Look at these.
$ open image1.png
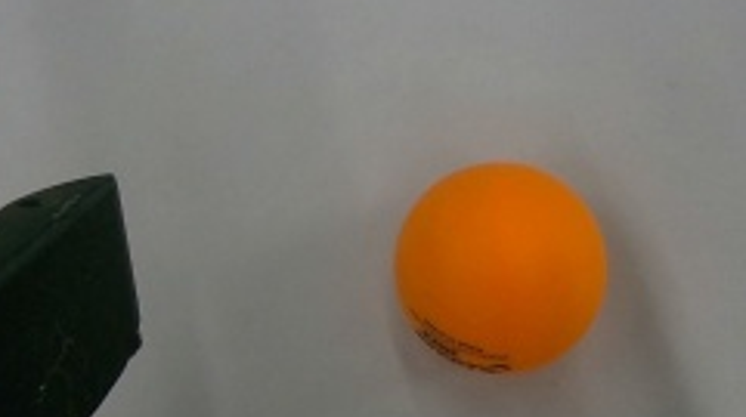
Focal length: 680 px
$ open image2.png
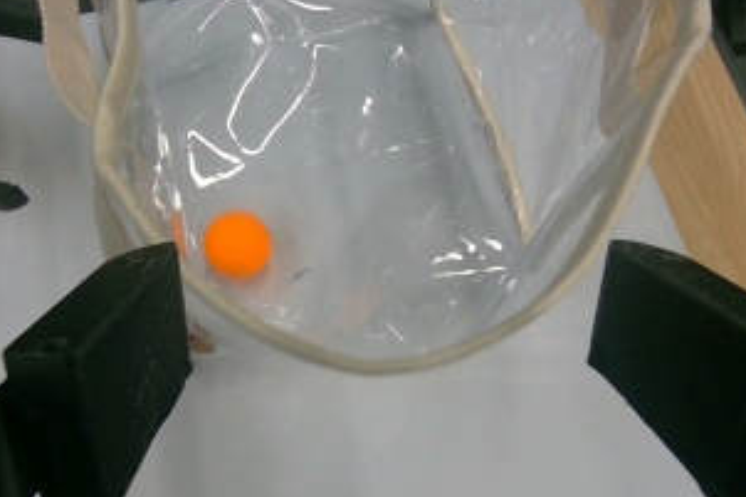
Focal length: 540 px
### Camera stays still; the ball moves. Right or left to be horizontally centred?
right

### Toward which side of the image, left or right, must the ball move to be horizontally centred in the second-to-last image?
left

